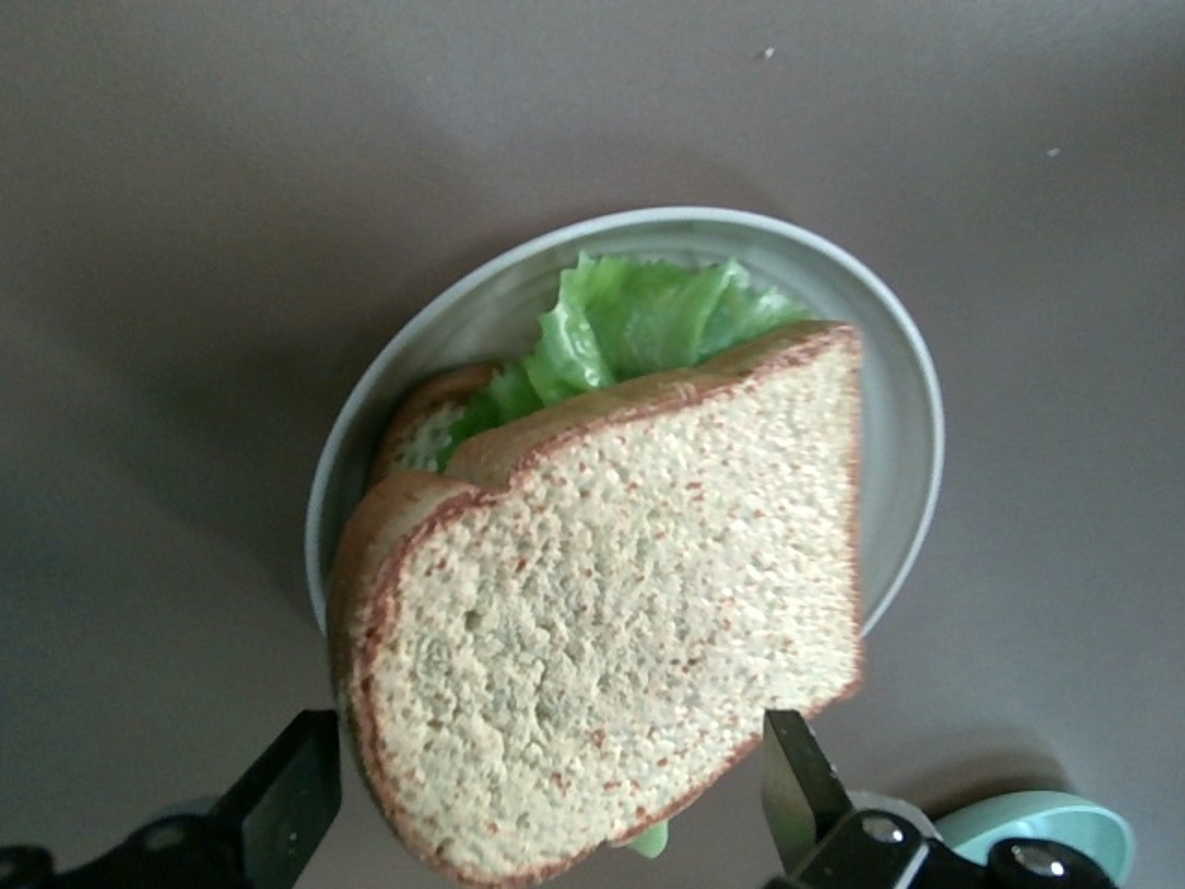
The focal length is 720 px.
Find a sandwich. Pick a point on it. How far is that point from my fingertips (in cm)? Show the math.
Where the fingertips would meet: at (553, 723), depth ≈ 16.4 cm
Sandwich: at (613, 613), depth ≈ 15.4 cm
Ahead = object depth - fingertip depth = 15.4 - 16.4 = -1.0 cm
Right of the fingertips ≈ 1.4 cm
Down from the fingertips ≈ -2.8 cm
Distance = √(ahead² + right² + down²) = √((-1.0)² + 1.4² + (-2.8)²) = 3.3 cm
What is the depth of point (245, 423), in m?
0.196
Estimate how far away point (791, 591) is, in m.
0.177
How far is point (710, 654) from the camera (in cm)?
17.0
